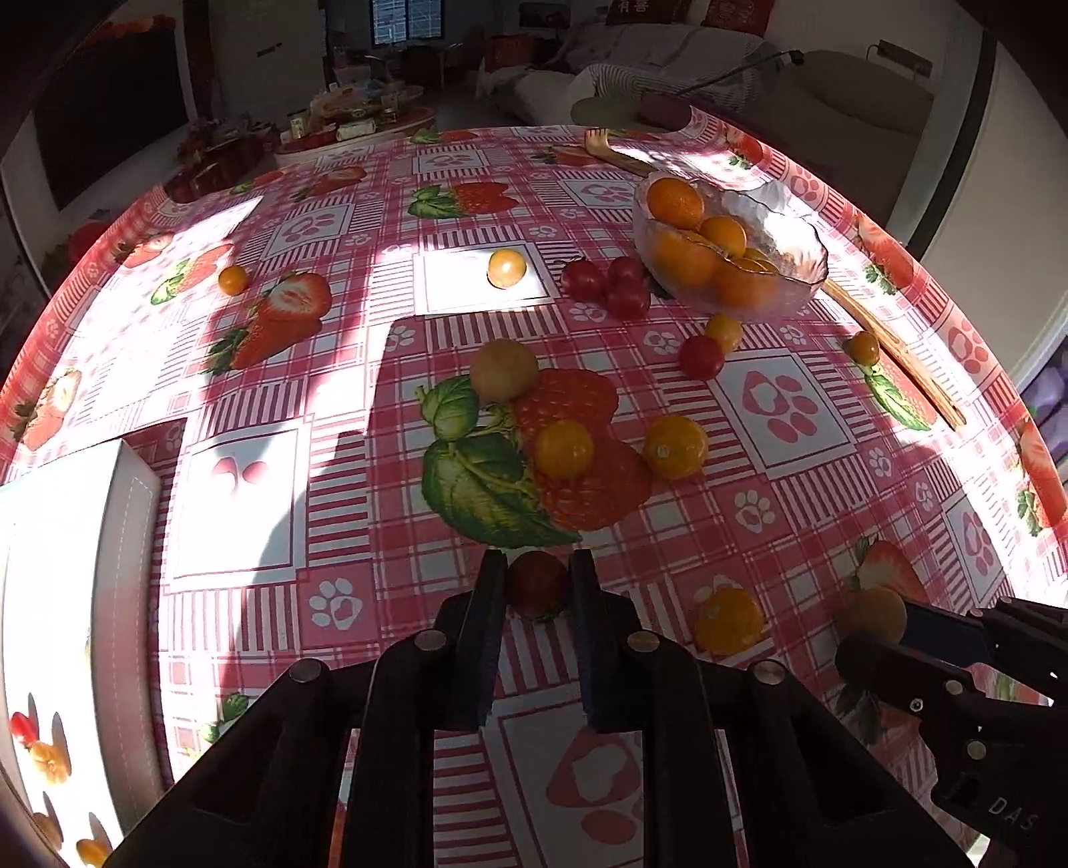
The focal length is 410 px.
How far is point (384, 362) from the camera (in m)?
0.177
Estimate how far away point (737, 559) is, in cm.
13.4
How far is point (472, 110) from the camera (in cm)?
228.2
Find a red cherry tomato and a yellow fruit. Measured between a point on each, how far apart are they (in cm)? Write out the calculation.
Red cherry tomato: at (699, 356), depth ≈ 16.8 cm
Yellow fruit: at (676, 444), depth ≈ 13.8 cm
Gap across the image ≈ 4.6 cm
Depth gap = 16.8 - 13.8 = 3.0 cm
Total distance = sqrt(gap across the image^2 + depth gap^2) = sqrt(4.6^2 + 3.0^2) = 5.5 cm
